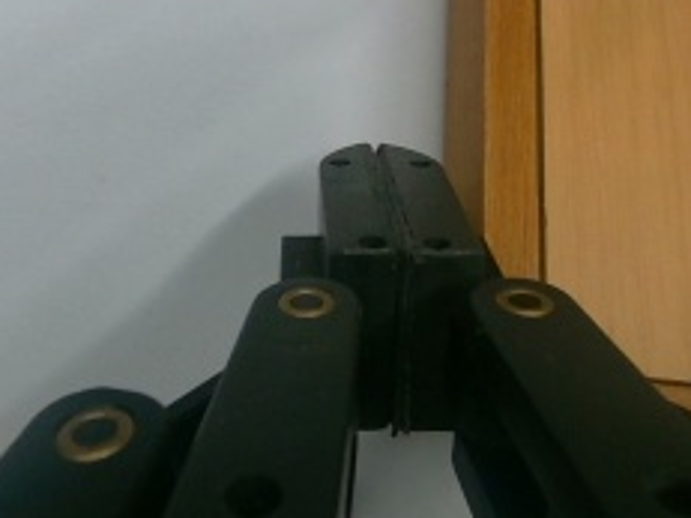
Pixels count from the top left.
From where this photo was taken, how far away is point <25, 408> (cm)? Depth: 9.5 centimeters.
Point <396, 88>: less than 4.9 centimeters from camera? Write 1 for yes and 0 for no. 0
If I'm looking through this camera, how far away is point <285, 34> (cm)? Estimated at 12.0 centimeters.
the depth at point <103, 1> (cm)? 11.5 centimeters.
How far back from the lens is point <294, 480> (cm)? It's roughly 5.2 centimeters from the lens.
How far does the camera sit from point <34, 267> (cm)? About 10.0 centimeters from the camera.
